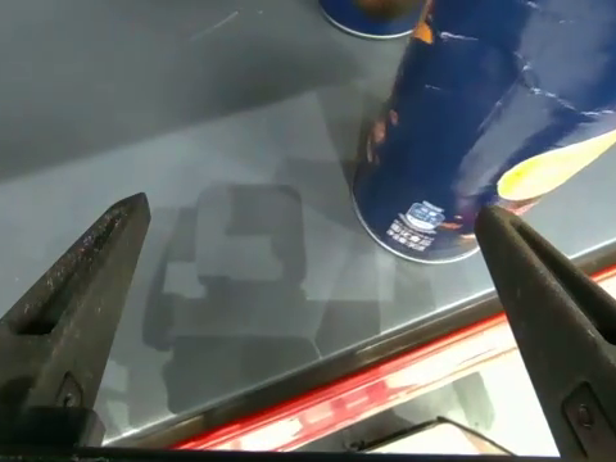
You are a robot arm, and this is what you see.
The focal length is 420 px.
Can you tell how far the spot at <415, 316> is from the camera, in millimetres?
I'd say 175 millimetres.

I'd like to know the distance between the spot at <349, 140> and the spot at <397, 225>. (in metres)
I get 0.057 metres.

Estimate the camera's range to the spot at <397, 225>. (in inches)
Looks like 6.5 inches.

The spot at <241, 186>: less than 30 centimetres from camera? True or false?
True.

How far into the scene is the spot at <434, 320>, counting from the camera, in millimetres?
176 millimetres or so.

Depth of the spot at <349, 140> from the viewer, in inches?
8.0 inches.

